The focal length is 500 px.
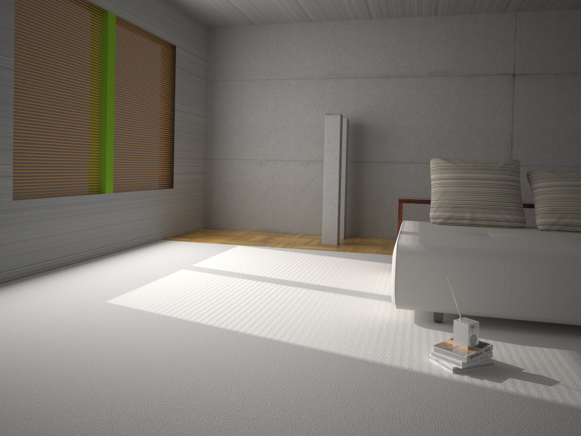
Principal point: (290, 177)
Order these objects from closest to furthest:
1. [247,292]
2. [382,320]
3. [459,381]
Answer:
[459,381] < [382,320] < [247,292]

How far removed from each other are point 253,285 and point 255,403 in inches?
82.6

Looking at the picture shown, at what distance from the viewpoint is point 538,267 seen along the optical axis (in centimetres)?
305

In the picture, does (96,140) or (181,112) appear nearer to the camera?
(96,140)

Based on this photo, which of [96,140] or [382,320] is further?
[96,140]

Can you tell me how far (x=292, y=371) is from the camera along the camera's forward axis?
2451 mm

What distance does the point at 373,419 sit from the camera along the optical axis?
78.7 inches

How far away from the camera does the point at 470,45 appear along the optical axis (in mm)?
6887

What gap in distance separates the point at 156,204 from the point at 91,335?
360 cm

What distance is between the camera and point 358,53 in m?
7.26

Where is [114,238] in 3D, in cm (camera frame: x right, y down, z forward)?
(-194, 67, 554)

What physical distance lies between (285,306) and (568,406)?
6.17 feet

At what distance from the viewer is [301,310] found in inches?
137

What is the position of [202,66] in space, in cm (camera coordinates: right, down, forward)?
(-134, -169, 765)

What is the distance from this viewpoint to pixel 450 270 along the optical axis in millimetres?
3174

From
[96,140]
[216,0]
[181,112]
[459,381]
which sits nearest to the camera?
[459,381]

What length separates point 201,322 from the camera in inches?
125

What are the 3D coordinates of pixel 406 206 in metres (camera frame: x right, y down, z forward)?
(1.65, 0.41, 7.13)

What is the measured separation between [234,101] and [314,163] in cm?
159

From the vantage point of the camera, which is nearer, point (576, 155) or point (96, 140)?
point (96, 140)

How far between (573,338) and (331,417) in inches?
73.3

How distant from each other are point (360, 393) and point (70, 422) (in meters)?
1.19

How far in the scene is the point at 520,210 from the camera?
169 inches
